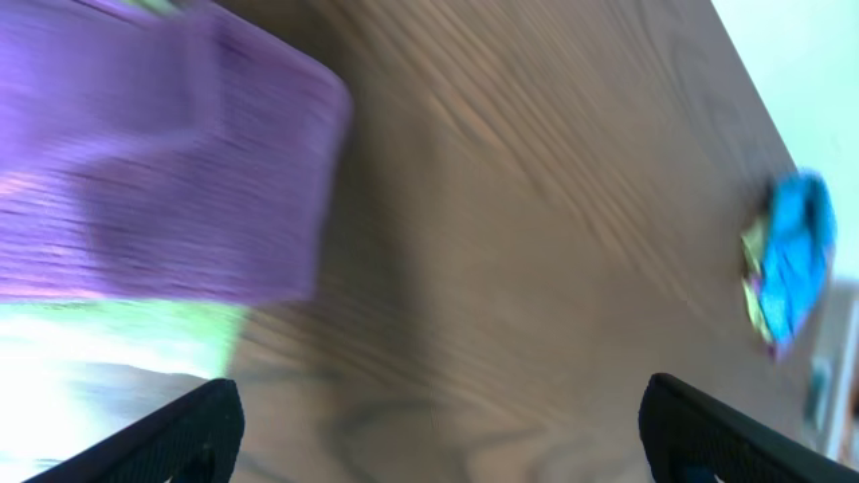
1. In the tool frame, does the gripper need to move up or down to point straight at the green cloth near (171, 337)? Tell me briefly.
You'd move down.
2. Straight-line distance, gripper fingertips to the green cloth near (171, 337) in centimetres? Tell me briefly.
My estimate: 15 centimetres.
